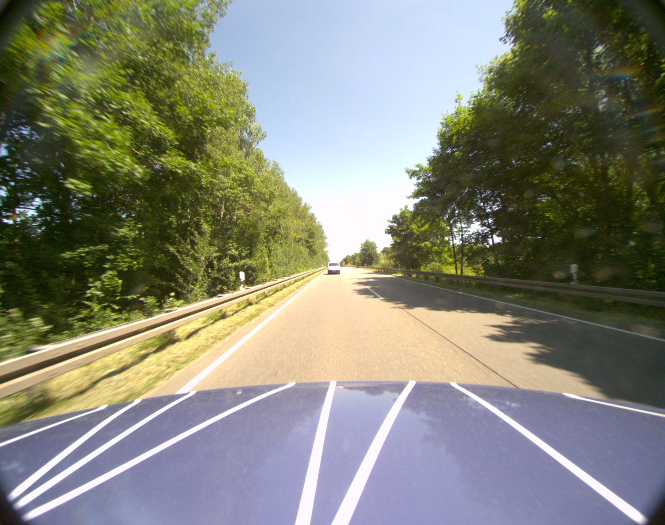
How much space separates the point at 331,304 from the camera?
939cm

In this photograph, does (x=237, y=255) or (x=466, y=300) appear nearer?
(x=466, y=300)

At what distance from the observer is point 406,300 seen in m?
9.86

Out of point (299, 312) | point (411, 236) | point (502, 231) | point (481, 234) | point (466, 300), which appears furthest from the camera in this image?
point (411, 236)

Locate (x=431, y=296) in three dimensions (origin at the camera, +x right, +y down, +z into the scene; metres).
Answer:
(4.37, 1.43, 10.49)

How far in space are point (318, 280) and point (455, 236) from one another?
1325 centimetres

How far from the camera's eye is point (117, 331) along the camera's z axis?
6493 millimetres

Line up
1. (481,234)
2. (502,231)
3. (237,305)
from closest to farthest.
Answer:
(237,305), (502,231), (481,234)

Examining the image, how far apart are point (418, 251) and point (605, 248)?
20.1 metres

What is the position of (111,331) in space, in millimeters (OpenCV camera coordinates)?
(-6219, 1853, 6550)

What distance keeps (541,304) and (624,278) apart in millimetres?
2549

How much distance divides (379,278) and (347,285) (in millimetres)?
6865

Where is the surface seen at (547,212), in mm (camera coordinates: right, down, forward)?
(12724, -3145, 13933)

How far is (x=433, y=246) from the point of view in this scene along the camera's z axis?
76.8ft

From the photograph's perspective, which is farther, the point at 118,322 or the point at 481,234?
the point at 481,234

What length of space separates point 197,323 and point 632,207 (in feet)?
47.4

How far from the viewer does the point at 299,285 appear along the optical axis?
16.8 meters

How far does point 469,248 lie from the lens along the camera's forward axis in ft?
59.1

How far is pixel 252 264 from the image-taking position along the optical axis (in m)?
16.5

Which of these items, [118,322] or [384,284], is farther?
[384,284]

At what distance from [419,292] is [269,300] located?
24.8 feet

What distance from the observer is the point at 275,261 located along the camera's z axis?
70.5ft

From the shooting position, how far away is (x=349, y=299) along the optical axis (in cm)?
1060
